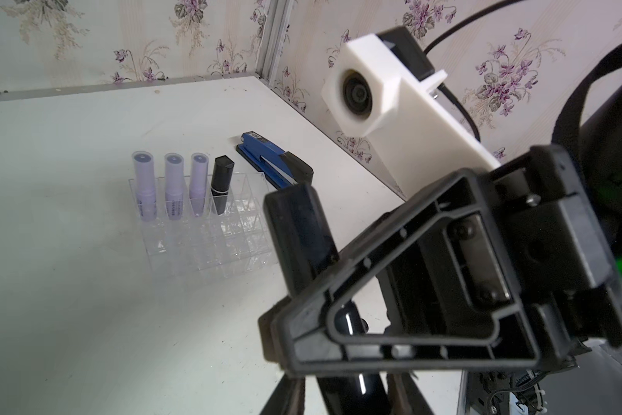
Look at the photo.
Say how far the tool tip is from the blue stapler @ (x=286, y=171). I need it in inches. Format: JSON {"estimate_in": 15.2}
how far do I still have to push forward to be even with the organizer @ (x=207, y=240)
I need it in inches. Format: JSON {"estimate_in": 9.2}
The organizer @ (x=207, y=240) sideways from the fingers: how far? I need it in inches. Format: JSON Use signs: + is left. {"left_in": 7.2}
